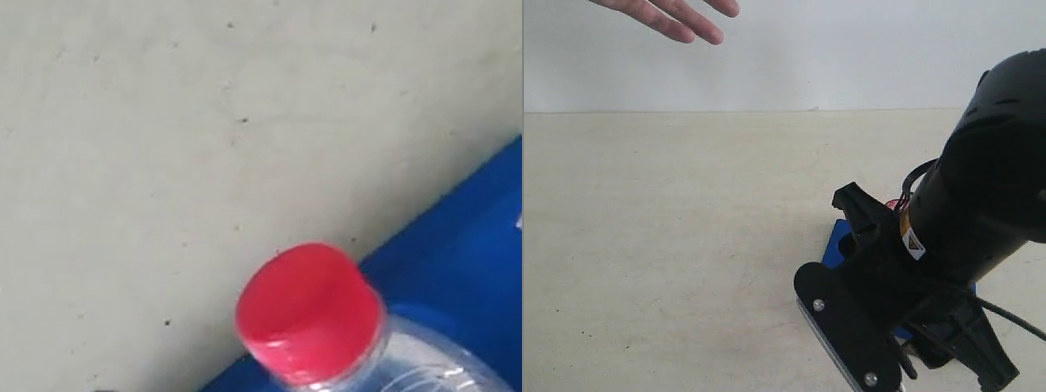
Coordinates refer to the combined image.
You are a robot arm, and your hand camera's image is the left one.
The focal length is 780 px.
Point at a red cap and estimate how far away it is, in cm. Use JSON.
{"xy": [307, 308], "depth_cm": 17.7}
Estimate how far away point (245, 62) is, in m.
0.22
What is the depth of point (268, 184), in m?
0.24
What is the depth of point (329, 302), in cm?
17.6
